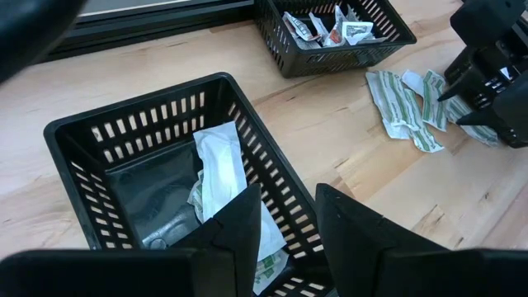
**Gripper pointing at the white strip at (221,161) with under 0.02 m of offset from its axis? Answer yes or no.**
No

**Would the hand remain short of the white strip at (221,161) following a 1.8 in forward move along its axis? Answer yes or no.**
Yes

